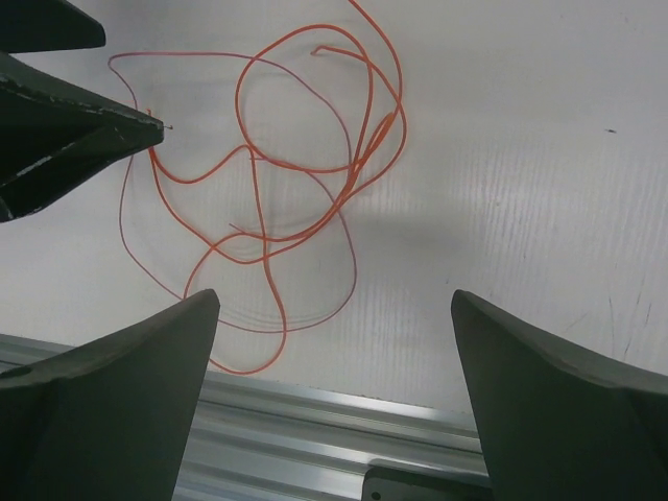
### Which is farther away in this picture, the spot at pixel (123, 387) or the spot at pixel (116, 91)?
That's the spot at pixel (116, 91).

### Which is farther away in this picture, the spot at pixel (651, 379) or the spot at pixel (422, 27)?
That's the spot at pixel (422, 27).

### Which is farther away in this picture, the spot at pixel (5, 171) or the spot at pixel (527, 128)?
That's the spot at pixel (527, 128).

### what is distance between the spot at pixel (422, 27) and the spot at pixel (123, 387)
Just about 0.247 m.

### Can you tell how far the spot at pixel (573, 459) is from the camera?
The depth is 0.074 m.

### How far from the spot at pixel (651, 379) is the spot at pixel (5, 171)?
About 0.214 m.

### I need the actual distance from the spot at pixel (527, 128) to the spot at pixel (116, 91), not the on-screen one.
0.278 m or so.

